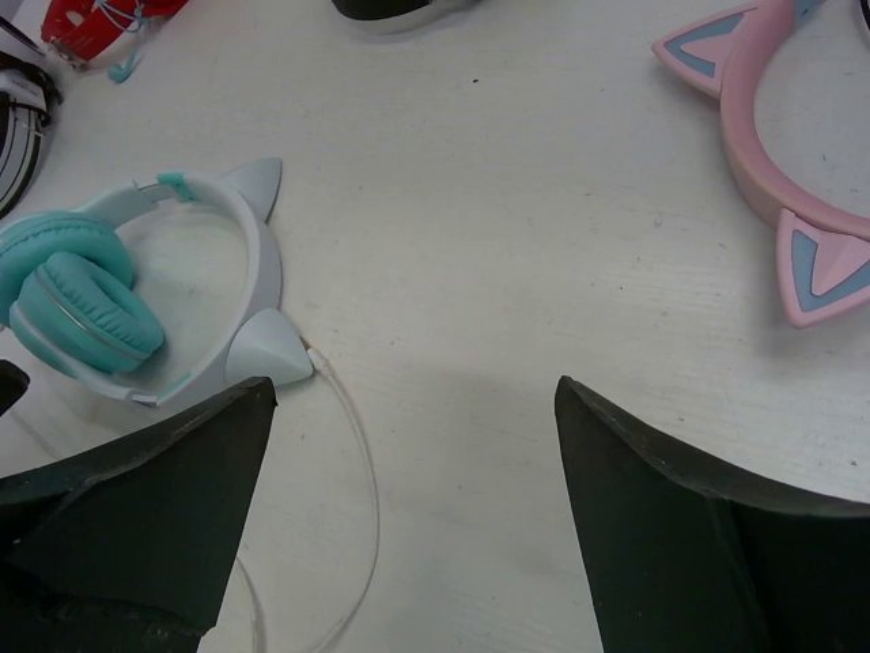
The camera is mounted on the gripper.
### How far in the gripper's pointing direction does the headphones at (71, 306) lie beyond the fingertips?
0.122 m

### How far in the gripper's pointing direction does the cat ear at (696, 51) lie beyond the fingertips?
0.195 m

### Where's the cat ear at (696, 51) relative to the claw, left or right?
right

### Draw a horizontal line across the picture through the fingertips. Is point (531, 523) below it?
yes

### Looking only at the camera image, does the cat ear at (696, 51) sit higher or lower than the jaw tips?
higher

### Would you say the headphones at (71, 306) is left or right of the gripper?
left

